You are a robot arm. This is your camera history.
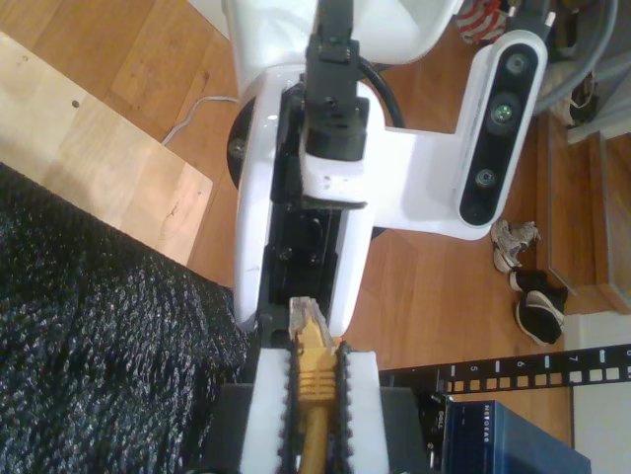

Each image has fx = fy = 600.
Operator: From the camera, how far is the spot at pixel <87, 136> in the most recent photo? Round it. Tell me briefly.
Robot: Roughly 0.6 metres.
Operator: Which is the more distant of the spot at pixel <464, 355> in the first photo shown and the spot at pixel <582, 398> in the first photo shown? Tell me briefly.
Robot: The spot at pixel <582, 398> in the first photo shown is further.
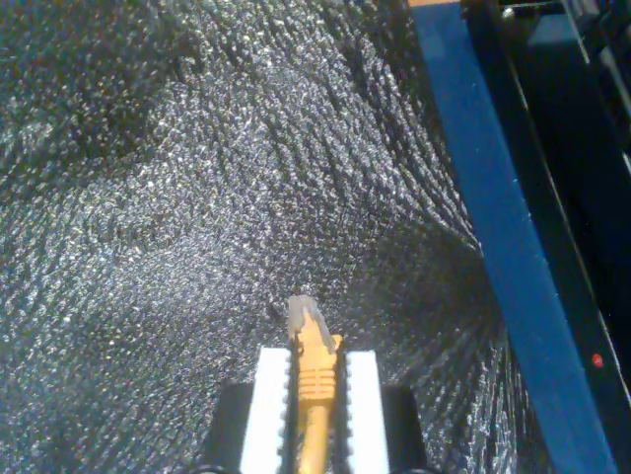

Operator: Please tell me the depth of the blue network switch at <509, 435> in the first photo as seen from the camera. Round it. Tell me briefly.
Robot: 0.5 metres.
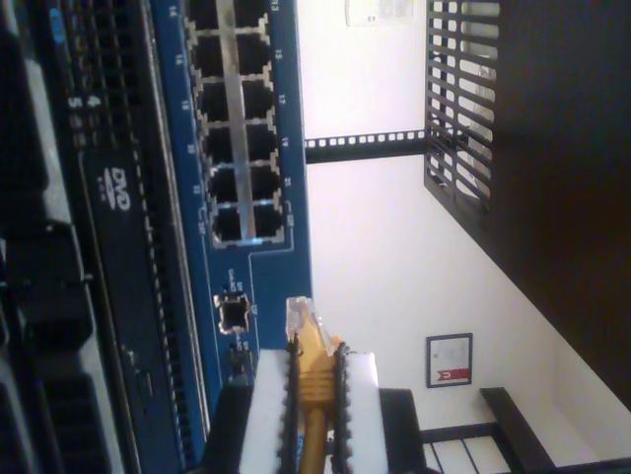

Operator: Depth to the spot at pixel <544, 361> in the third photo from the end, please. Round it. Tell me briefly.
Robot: Close to 0.5 metres.
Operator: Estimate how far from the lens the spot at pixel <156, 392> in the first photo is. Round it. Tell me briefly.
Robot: It's roughly 0.5 metres from the lens.
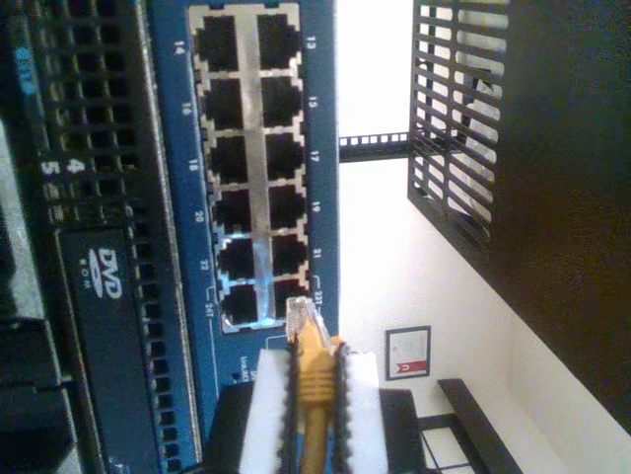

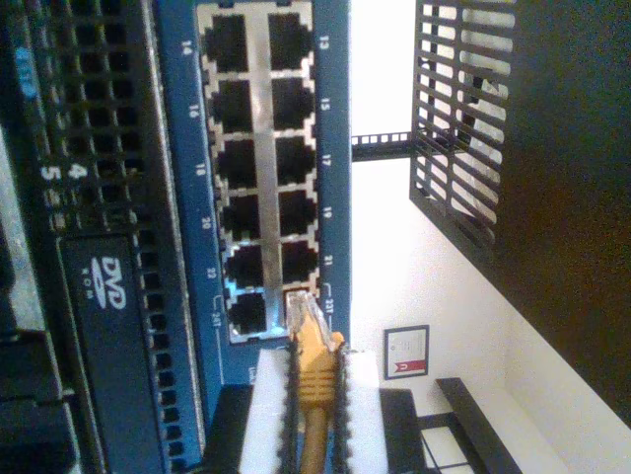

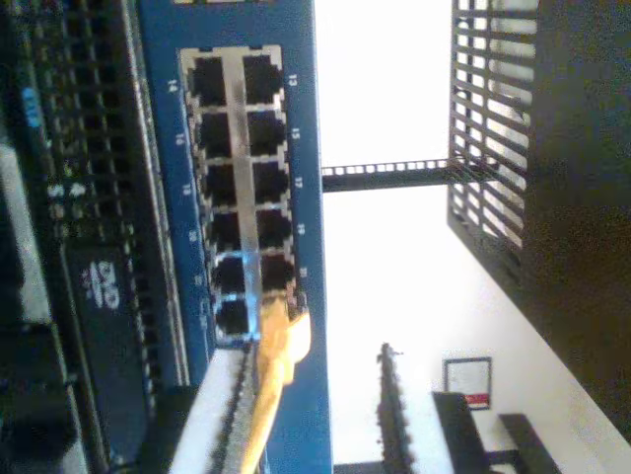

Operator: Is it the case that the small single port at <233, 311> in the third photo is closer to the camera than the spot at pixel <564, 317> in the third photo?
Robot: yes
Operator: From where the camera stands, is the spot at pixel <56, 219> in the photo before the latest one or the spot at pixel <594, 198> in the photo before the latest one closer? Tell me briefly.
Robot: Looks like the spot at pixel <56, 219> in the photo before the latest one.
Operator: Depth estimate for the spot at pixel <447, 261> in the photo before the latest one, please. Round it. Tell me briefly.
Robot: It's 3.2 metres away.
